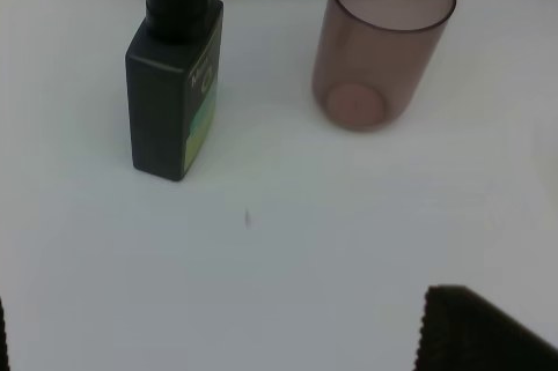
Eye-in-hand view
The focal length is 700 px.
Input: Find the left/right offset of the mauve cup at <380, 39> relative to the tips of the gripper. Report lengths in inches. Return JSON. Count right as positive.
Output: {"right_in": 3.9}
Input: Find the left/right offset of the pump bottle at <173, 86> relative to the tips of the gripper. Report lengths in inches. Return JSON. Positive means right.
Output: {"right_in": -0.5}
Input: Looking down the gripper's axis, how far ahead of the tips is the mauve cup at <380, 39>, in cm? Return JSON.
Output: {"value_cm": 26.6}
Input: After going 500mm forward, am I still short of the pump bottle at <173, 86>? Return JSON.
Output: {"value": false}
